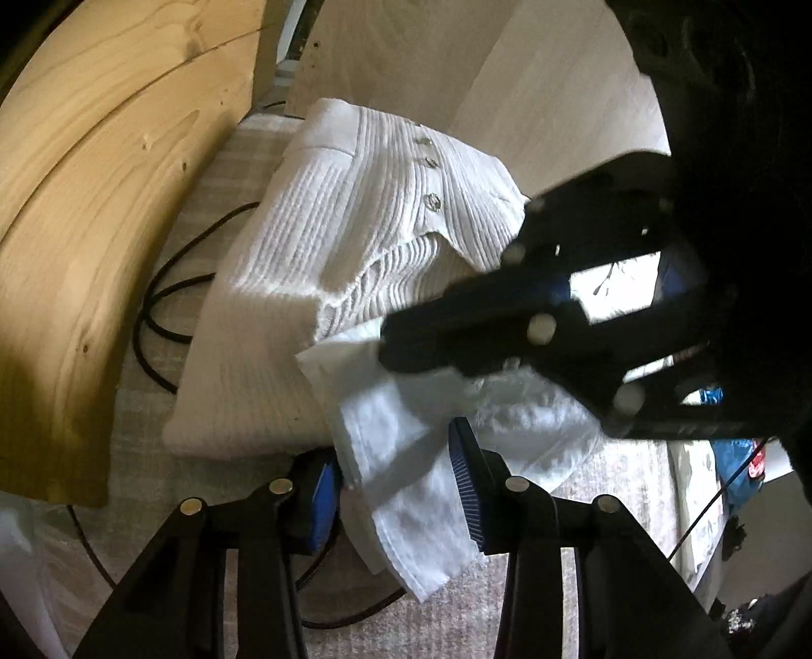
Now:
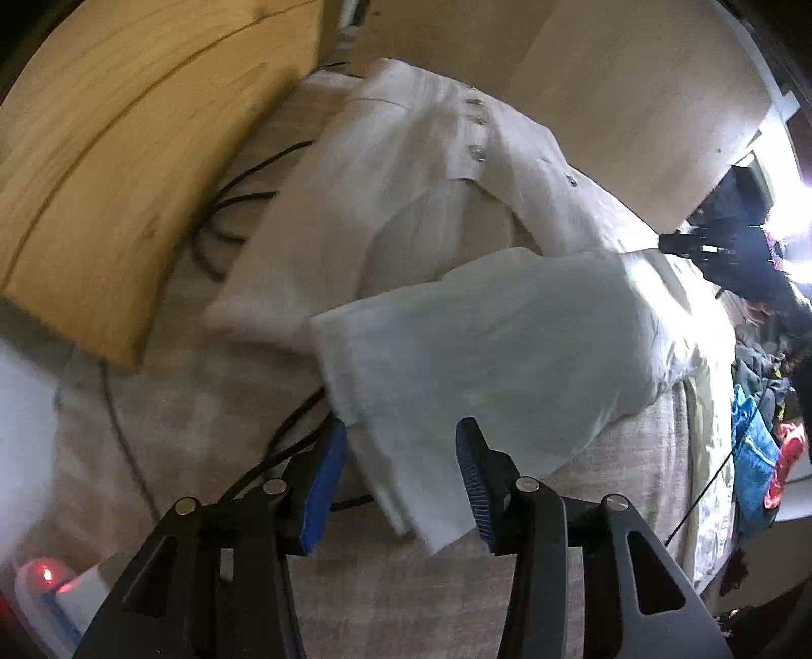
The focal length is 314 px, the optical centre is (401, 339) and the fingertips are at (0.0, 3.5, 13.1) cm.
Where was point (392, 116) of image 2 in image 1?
[337, 166]
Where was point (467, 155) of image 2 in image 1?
[422, 208]
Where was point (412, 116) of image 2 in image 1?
[359, 164]
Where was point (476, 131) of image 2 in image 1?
[429, 176]
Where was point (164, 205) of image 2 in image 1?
[95, 307]
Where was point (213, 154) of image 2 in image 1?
[145, 231]
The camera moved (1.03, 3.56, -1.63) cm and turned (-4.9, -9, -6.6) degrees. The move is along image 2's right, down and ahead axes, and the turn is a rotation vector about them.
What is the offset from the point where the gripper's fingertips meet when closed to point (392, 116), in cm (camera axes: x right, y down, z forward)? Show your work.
In image 1: (337, 166)
Lens distortion: too large to triangulate
Depth ≈ 16.6 cm
Right of the camera ≈ -0.6 cm
Down from the camera ≈ -14.4 cm
From the fingertips = (right, down, depth) − fingertips = (-0.6, -14.4, 16.6) − (0.0, 3.5, 13.1) = (-0.6, -17.9, 3.5) cm
Between the fingers? no
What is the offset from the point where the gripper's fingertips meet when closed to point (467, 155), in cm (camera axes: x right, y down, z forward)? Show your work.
In image 1: (422, 208)
Lens distortion: too large to triangulate
Depth ≈ 17.3 cm
Right of the camera ≈ 4.2 cm
Down from the camera ≈ -11.7 cm
From the fingertips = (right, down, depth) − fingertips = (4.2, -11.7, 17.3) − (0.0, 3.5, 13.1) = (4.2, -15.2, 4.2) cm
Between the fingers? no
